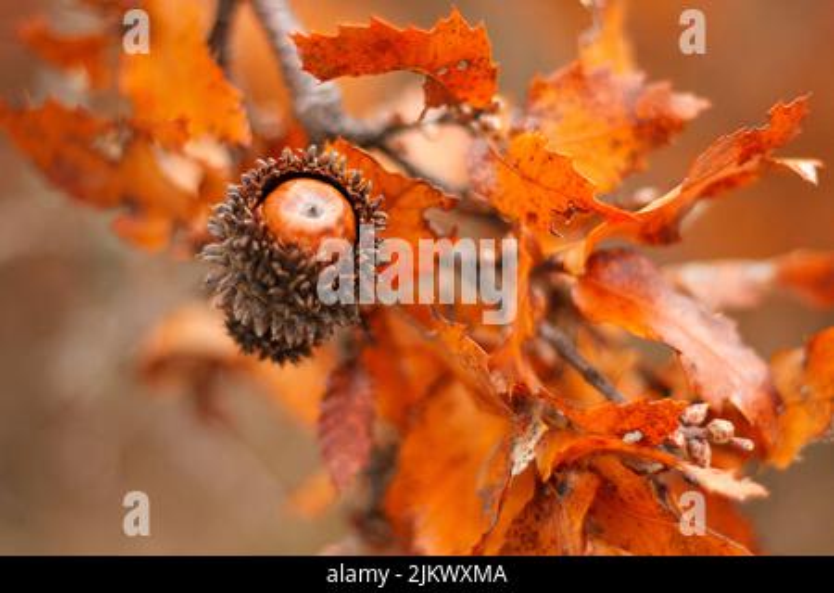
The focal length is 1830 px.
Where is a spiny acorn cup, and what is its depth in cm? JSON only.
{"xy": [288, 251], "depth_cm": 28.5}
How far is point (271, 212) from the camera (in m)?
0.286
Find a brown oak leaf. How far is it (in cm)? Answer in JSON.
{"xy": [412, 52], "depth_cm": 29.6}
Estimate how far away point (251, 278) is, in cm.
28.8
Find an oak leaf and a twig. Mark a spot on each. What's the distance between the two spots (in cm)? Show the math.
Oak leaf: at (707, 180), depth ≈ 30.4 cm
Twig: at (581, 362), depth ≈ 31.5 cm
Difference in the image plane ≈ 3.7 cm
Depth difference = 31.5 − 30.4 = 1.1 cm
Distance = √(difference in the image plane² + depth difference²) = √(3.7² + 1.1²) = 3.9 cm
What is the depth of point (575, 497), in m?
0.297
